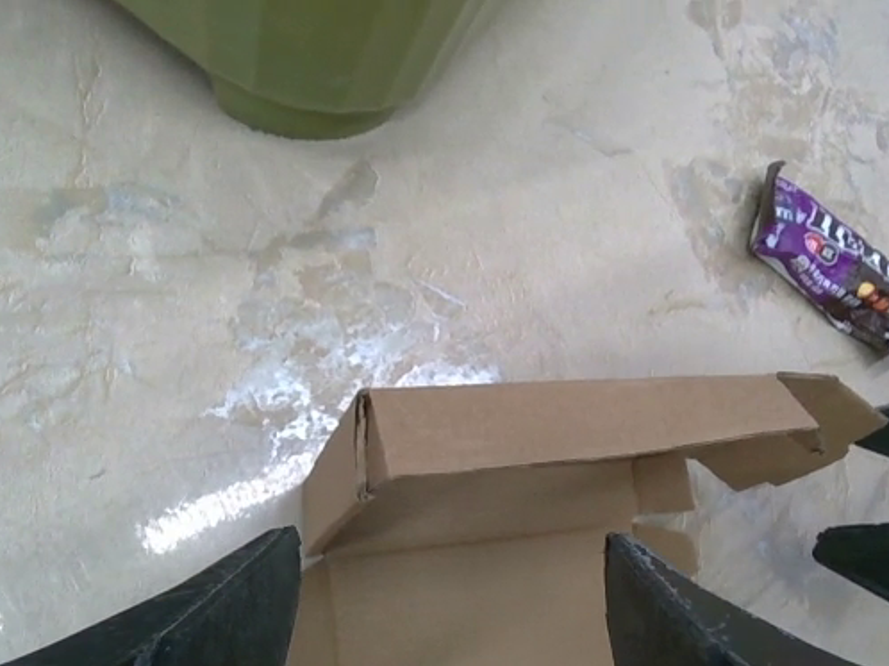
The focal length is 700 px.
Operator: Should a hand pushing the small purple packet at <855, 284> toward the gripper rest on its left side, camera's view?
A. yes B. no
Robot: B.
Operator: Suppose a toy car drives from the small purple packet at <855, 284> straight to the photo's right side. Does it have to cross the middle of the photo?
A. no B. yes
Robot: A.
